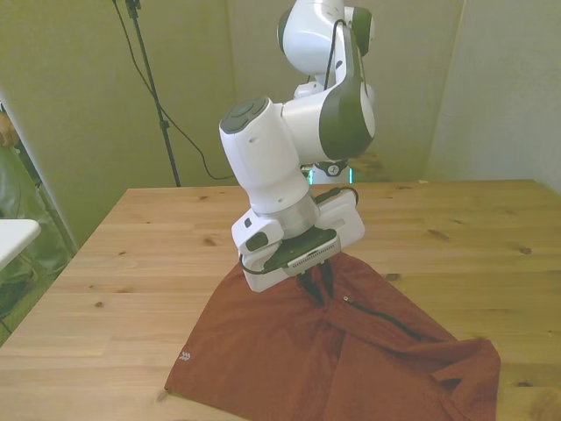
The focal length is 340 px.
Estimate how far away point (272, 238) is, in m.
0.47
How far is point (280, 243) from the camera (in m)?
0.50
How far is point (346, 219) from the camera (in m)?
0.52
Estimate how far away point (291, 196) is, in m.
0.45
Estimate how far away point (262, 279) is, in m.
0.52
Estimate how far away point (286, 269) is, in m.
0.53
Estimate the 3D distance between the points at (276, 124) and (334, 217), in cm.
17.1
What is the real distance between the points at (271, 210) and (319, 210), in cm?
9.0
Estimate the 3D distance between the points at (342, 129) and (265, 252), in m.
0.20
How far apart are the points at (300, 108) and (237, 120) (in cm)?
10.1
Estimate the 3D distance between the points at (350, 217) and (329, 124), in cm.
14.9
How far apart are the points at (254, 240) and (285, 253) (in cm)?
6.4
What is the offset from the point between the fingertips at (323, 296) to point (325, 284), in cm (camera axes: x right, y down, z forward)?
0.0, -2.7, -2.6
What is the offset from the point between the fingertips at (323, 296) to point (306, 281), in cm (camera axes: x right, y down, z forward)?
-3.4, -3.4, -4.0
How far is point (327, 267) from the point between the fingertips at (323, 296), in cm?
7.0
